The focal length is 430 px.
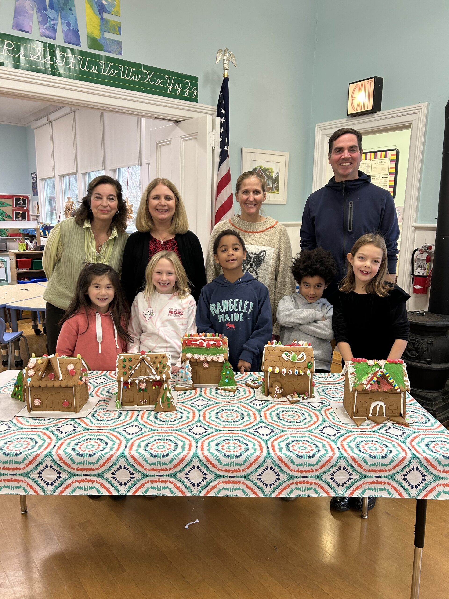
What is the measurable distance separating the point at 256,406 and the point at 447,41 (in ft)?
11.2

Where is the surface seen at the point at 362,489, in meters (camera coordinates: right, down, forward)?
(0.38, 0.53, 1.21)

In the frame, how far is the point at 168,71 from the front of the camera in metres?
3.45

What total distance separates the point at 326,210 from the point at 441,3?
2350 mm

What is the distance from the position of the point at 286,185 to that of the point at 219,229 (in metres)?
2.32

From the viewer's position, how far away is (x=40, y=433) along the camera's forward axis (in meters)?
1.28

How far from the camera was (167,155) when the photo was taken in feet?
13.2

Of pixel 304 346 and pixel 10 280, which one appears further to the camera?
pixel 10 280

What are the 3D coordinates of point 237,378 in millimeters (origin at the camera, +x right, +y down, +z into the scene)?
(50, 315, 1743)

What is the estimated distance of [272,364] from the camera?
1502 mm

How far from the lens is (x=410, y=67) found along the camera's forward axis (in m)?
3.59

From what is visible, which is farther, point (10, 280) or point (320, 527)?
point (10, 280)

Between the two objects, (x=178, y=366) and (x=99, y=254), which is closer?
(x=178, y=366)

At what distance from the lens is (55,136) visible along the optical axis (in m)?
8.06

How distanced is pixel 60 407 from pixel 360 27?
4.18m

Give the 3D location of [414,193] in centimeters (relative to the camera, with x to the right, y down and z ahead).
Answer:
(159, -89, 363)

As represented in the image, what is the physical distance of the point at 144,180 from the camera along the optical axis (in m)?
5.63

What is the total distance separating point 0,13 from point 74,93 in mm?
592

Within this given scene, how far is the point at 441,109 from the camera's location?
134 inches

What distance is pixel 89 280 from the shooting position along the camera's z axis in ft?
6.23

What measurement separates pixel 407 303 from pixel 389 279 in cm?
185

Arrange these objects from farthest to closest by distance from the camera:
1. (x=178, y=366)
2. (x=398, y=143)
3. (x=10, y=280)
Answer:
(x=10, y=280) > (x=398, y=143) > (x=178, y=366)

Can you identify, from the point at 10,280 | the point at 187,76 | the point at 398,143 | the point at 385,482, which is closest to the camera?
the point at 385,482
